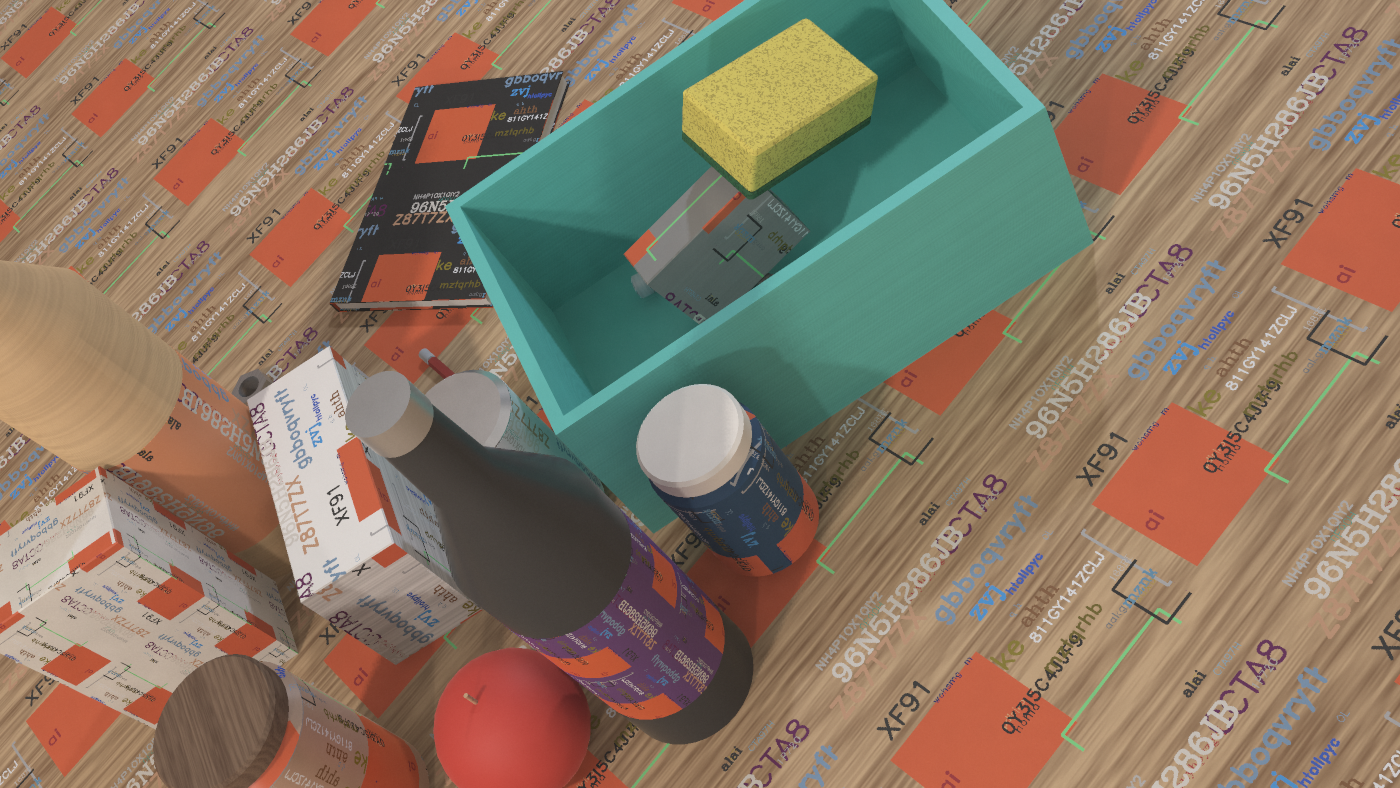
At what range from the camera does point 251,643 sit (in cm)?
93.6

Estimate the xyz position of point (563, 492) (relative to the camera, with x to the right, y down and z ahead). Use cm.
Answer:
(-5.9, 4.3, 67.6)

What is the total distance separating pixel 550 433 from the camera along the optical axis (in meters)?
0.87

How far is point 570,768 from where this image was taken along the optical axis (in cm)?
80.5

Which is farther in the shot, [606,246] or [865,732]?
[606,246]

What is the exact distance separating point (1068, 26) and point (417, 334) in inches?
18.57

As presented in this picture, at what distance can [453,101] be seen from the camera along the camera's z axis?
3.788 ft

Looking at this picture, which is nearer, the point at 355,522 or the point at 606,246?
the point at 355,522

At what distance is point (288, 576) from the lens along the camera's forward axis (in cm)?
99.7

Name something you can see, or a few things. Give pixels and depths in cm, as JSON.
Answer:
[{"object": "jar", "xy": [727, 480], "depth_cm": 77.3}, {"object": "bottle", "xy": [564, 568], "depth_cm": 67.2}]

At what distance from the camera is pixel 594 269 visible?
100.5cm

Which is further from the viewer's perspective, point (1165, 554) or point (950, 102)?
point (950, 102)

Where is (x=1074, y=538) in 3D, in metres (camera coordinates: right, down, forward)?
(0.191, 0.074, 0.790)

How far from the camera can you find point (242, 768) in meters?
0.75

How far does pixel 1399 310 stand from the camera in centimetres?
78.1

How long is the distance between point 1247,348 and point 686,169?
359mm

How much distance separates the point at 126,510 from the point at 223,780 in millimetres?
194

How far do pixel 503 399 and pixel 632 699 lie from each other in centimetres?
17.7
